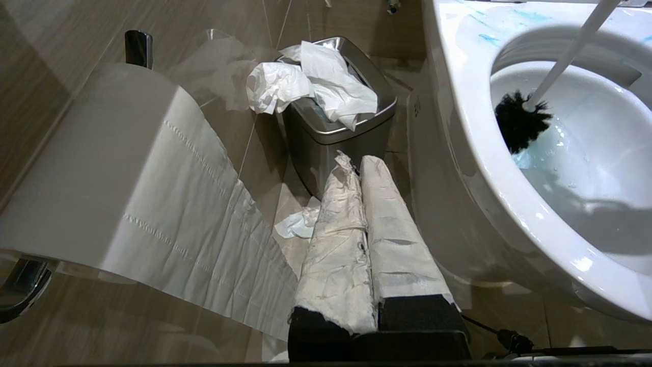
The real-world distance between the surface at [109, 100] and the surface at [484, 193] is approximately 0.371 m.
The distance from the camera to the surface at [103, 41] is 0.259 m.
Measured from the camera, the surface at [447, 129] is 0.461 m away.
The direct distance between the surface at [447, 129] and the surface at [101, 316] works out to 0.443 m.
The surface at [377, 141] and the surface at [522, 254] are 0.362 m apart.
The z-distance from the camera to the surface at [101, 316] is 0.265 m.
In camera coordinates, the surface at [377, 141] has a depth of 0.665 m.
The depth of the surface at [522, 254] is 0.366 m.
